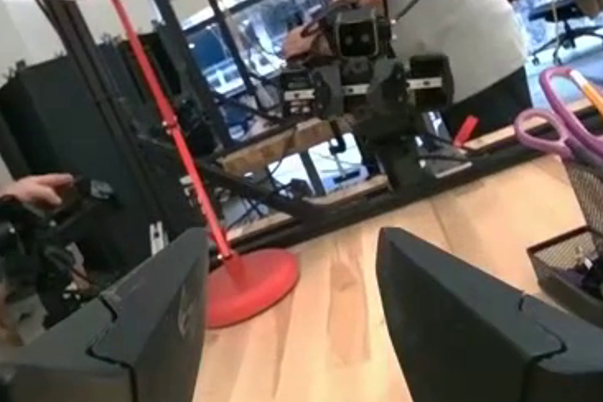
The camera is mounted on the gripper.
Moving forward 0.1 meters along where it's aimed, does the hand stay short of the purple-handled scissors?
yes
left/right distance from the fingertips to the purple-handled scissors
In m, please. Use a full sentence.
With respect to the gripper tips, the lateral displacement of the purple-handled scissors is 0.241 meters to the right.
